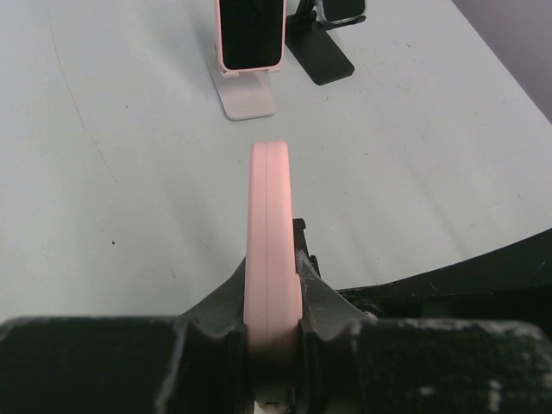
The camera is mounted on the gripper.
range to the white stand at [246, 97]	42.2 centimetres.
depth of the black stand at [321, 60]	47.8 centimetres.
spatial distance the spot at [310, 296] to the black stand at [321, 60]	45.6 centimetres.
